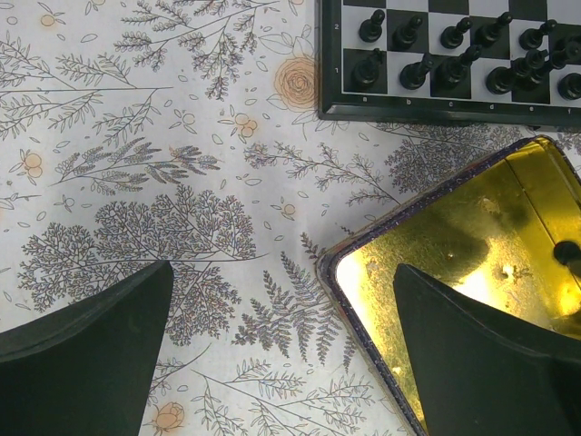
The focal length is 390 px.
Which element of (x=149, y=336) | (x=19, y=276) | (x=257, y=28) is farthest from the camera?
(x=257, y=28)

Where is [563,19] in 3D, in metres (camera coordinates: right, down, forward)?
(0.207, -0.151, 0.295)

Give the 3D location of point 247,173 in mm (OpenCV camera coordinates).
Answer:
(-30, -31, 275)

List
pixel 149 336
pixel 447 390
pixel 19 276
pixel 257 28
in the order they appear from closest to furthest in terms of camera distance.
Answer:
pixel 447 390 → pixel 149 336 → pixel 19 276 → pixel 257 28

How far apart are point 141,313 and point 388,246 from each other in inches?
7.84

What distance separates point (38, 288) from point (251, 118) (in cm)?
18.1

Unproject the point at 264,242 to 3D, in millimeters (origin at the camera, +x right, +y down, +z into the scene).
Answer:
(-18, 17, 272)

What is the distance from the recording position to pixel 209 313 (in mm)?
264

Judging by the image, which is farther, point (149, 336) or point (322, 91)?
point (322, 91)

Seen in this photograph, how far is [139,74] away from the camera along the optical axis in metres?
0.271

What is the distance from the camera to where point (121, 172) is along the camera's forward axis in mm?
265

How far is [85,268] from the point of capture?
257mm

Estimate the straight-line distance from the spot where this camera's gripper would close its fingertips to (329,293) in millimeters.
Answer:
116

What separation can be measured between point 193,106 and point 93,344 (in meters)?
0.216

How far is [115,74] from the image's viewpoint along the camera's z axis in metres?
0.269

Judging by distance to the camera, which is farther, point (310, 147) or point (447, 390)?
point (310, 147)

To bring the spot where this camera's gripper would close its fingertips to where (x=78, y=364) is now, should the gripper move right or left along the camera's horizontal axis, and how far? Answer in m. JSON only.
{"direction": "left", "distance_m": 0.043}

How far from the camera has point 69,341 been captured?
0.078 m

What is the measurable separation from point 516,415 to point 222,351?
0.219m

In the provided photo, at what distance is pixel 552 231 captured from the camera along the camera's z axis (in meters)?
0.288

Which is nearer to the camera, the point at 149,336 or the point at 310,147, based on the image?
the point at 149,336

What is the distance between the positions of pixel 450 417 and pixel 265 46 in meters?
0.261

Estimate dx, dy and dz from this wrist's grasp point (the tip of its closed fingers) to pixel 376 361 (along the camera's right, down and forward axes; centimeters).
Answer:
(5.2, 6.3, 7.7)

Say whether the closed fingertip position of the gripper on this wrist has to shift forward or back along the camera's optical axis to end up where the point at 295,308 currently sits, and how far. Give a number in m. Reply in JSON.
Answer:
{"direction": "forward", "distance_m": 0.122}

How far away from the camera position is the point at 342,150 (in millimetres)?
284

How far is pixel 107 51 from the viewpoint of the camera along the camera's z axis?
0.885 ft

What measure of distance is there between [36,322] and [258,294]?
0.617ft
